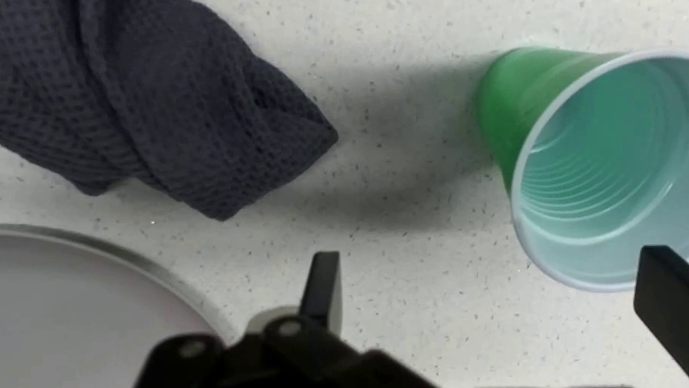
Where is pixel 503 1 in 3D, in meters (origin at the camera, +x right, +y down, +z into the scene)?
(0.080, -0.097, 0.275)

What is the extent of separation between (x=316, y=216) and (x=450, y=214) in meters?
0.079

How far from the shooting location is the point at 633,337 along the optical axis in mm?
368

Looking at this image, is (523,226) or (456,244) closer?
(523,226)

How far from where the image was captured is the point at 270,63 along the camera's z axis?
0.273 metres

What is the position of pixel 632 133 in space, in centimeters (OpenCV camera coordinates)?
(13.0, -2.7, 24.0)

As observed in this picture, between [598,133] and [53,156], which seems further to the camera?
[598,133]

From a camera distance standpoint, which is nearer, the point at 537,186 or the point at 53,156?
the point at 53,156

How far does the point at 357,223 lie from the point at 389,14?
0.117 metres

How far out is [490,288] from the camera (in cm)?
34.5

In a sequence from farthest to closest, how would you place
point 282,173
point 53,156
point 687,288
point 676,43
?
point 676,43, point 282,173, point 53,156, point 687,288

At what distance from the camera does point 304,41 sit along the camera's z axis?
28.0 cm

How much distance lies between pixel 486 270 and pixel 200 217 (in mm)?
175

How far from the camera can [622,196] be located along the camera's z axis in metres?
0.241

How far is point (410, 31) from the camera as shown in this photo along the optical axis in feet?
0.918

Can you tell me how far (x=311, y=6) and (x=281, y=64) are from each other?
3.2 cm

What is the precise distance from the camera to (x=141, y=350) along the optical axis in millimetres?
348

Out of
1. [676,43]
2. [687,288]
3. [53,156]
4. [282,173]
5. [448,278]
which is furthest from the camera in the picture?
[448,278]

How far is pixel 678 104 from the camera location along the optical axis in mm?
211

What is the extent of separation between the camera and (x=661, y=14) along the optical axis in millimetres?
280

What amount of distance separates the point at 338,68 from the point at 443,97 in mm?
59

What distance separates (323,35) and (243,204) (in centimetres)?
9.4

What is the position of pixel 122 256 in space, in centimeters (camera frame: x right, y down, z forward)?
(-12.6, 3.6, 32.5)
